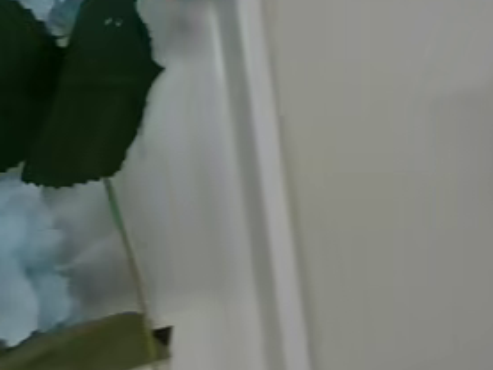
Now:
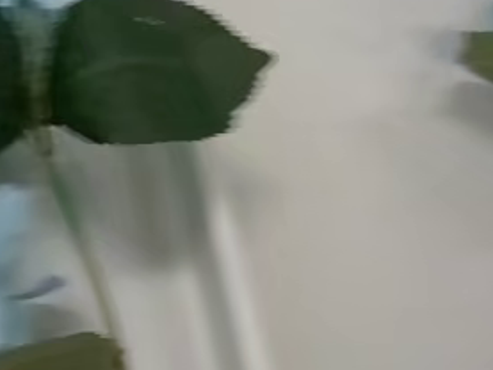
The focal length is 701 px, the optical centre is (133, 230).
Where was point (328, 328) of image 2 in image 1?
[382, 313]
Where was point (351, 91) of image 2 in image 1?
[446, 62]
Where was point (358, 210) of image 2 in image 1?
[433, 195]
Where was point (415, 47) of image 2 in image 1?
out of view
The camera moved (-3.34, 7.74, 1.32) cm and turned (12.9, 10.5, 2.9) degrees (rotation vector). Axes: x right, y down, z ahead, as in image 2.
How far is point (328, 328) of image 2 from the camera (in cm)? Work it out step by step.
Same point in image 1: (382, 313)
Lens distortion: small
Corrected for the turn = (382, 313) rotated by (-12.9, -10.5, -2.9) degrees = (261, 463)
Shift in y = 463 − 328 = 135 px
Pixels from centre = 463 − 230 = 233 px
Depth = (focal length × move down − pixels from centre × move ahead) / shift = (701 × 7.74 − 233 × 1.32) / 135 = (5425.74 − 307.56) / 135 = 5118.18 / 135 = 37.9 cm
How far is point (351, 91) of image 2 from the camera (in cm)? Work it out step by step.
Same point in image 1: (446, 62)
Lens distortion: small
Corrected for the turn = (446, 62) rotated by (-12.9, -10.5, -2.9) degrees = (291, 217)
Shift in y = 217 − 91 = 126 px
Pixels from centre = 217 − 230 = -13 px
Depth = (focal length × move down − pixels from centre × move ahead) / shift = (701 × 7.74 − (-13) × 1.32) / 126 = (5425.74 − (-17.16)) / 126 = 5442.9 / 126 = 43.2 cm
